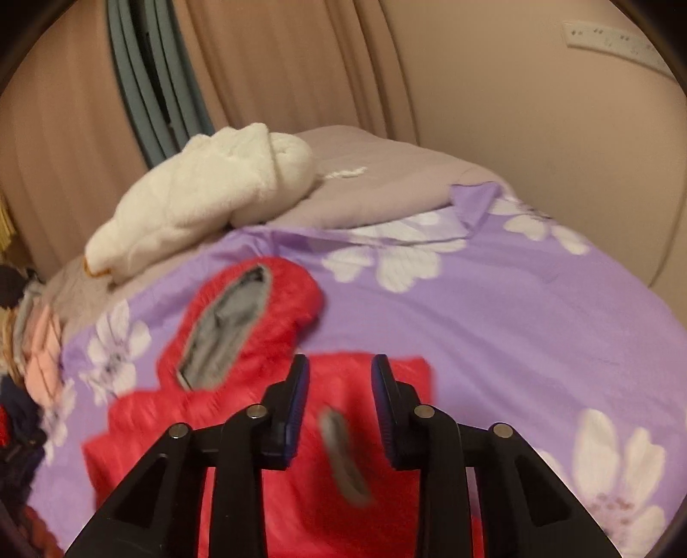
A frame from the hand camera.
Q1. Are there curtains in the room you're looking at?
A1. Yes, there are curtains hanging behind the bed.

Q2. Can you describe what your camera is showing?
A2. My black gripper is over a bed with a purple floral cover, where a red garment with a grey lining is laid out, with a fluffy white item and curtains behind it.

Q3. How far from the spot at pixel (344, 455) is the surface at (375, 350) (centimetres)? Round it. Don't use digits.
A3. twelve centimetres

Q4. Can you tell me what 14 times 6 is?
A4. It's 84.

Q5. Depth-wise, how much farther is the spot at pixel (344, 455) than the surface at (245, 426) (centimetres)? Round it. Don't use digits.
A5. eight centimetres

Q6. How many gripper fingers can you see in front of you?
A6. Two fingers.

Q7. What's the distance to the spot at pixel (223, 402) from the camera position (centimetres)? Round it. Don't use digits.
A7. nineteen centimetres

